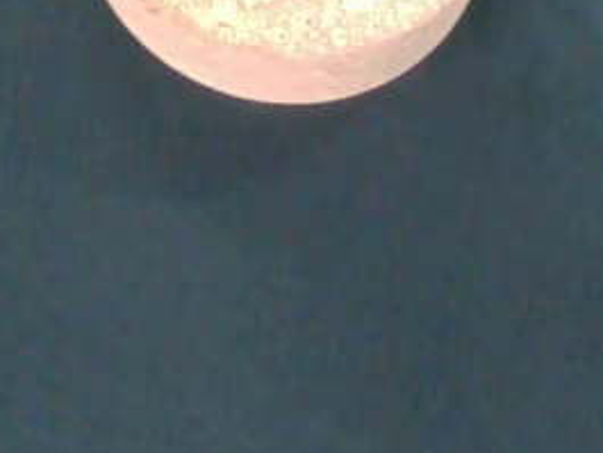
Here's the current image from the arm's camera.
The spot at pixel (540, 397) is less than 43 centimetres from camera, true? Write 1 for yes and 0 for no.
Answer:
1
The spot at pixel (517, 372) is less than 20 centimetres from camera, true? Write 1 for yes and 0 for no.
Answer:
0
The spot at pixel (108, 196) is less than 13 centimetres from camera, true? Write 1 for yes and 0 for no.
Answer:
0
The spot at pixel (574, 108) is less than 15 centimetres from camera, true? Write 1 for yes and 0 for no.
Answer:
0
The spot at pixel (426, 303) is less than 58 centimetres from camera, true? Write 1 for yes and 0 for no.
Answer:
1
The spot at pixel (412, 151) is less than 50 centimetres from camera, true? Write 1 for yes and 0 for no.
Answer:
1
